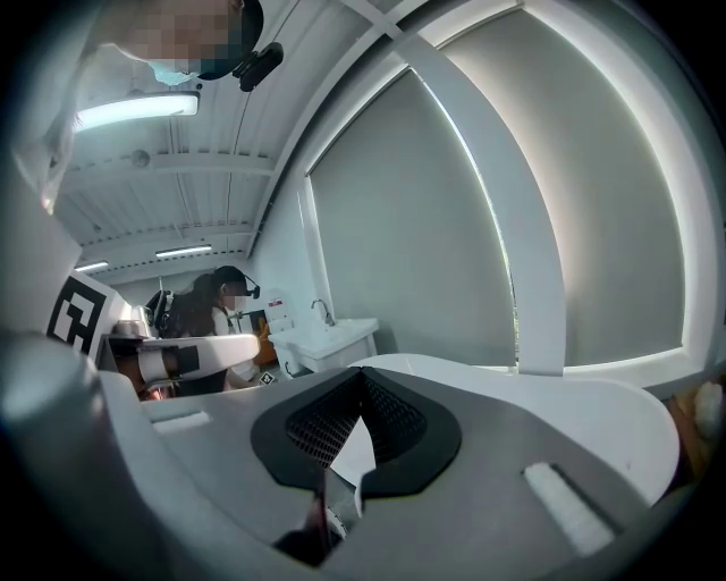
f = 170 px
> Need depth of the surface at (406,139) from the camera. Reply in plain English.
Around 905mm.
> Is the surface at (234,145) less than 3000mm out from the lens?
Yes.
> From where the camera stands, is the surface at (292,342) or the surface at (266,174) closer? Reply in plain English.
Looks like the surface at (292,342).
> Less than 200mm between the lens and the surface at (483,392)?
No.
> How far away does the surface at (480,242) sit from the point where this was shot? Reply in plain English.
The camera is 750mm from the surface at (480,242).
> what depth is the surface at (270,329) at
Reply in plain English.
The depth is 2268mm.
